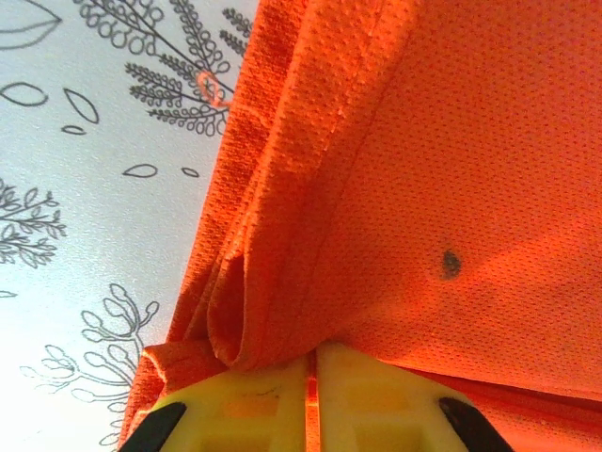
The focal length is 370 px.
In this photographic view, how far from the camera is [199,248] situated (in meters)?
0.075

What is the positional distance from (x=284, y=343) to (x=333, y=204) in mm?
32

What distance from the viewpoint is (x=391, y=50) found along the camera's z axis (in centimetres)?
6.4

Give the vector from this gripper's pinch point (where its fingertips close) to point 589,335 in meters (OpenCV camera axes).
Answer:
(0.076, -0.005, 0.005)

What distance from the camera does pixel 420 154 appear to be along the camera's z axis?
75 millimetres

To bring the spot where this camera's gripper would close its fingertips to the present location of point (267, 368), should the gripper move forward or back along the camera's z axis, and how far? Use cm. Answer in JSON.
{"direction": "back", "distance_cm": 1.7}

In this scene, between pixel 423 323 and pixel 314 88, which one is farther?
pixel 423 323

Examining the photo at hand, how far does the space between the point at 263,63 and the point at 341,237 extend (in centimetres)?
3.7

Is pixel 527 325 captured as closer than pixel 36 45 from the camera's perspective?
No

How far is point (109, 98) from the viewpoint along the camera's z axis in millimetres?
63

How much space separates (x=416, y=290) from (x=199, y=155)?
2.22 inches

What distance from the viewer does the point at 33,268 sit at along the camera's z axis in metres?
0.072

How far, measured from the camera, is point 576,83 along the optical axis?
74 millimetres

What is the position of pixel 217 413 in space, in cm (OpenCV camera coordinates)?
(-1.5, 3.2, 6.1)

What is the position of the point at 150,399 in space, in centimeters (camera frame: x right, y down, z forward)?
(-3.6, 4.1, 8.6)

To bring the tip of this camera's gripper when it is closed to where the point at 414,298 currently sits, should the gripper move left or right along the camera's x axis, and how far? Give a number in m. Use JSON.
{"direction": "right", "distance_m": 0.024}

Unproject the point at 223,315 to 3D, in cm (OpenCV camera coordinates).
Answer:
(-1.7, 1.9, 7.7)

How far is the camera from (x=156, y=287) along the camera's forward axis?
7.9cm

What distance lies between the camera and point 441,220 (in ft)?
0.265

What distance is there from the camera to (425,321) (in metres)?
0.088

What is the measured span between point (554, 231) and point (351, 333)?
0.054 metres

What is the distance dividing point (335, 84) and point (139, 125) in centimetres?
3.6

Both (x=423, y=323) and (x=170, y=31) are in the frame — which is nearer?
(x=170, y=31)

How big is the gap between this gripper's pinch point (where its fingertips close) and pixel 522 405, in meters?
0.071

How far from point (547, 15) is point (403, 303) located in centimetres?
6.4
